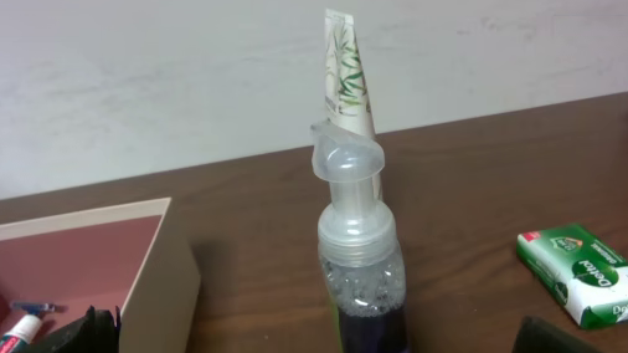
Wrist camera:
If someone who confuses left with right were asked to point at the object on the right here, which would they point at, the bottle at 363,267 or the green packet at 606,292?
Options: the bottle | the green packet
the bottle
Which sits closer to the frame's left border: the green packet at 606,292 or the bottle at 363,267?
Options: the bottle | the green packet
the bottle
